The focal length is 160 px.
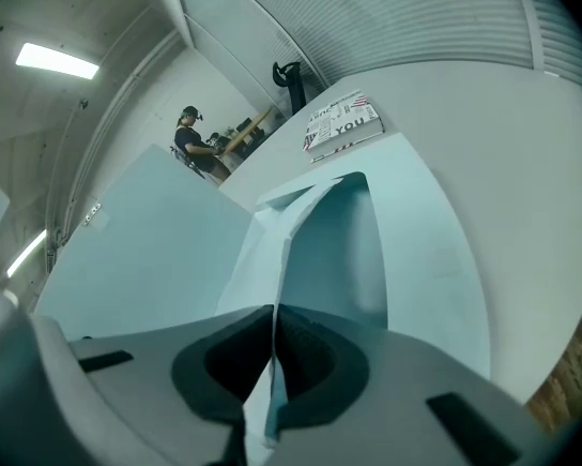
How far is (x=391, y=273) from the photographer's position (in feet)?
0.338

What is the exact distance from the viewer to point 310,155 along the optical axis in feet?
1.116

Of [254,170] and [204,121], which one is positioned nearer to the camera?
[254,170]

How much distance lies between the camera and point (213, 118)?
227.7 centimetres

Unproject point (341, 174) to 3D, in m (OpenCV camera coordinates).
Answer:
(0.059, -0.067, 0.178)

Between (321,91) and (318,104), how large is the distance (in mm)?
530

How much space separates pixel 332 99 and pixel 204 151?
1.812 meters

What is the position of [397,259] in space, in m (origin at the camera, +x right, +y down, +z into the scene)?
(0.074, 0.019, 0.104)

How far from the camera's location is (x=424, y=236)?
98 millimetres

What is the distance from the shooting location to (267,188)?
418 millimetres

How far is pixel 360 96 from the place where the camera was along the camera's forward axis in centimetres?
32.1

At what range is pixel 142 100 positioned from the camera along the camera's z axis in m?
1.613

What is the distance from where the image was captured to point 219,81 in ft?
6.365

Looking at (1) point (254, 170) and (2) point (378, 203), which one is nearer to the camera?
(2) point (378, 203)

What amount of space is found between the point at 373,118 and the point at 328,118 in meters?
0.147

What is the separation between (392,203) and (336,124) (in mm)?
279

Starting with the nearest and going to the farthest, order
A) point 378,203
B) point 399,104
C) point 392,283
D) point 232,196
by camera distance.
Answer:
point 392,283 < point 378,203 < point 399,104 < point 232,196

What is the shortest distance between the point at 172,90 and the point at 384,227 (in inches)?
140.56

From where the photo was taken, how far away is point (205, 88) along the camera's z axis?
1.936 m

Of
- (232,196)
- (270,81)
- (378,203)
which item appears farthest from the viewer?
(270,81)

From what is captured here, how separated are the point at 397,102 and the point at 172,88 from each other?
134.85 inches

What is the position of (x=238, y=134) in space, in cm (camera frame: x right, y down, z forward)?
(-75.6, -145.2, 206.7)

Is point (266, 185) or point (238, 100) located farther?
point (238, 100)
